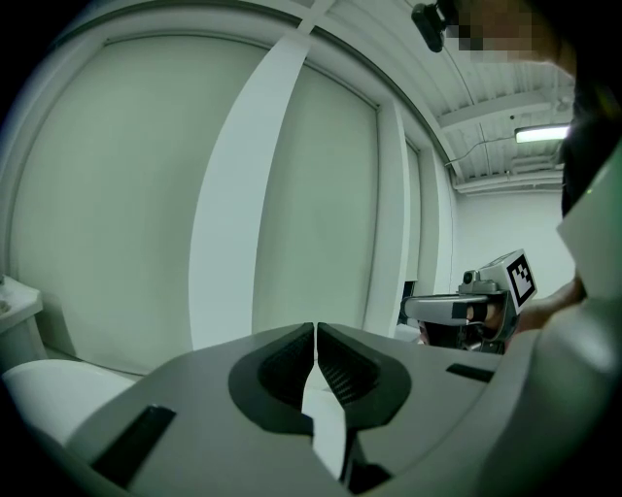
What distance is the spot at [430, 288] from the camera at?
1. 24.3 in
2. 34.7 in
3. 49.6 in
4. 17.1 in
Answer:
3
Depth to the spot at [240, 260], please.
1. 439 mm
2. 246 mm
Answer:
1
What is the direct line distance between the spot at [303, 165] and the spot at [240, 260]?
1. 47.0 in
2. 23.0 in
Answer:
2
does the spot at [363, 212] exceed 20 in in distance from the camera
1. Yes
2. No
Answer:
1
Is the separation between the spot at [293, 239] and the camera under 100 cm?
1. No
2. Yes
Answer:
2
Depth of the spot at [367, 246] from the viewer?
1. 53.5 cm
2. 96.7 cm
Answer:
2
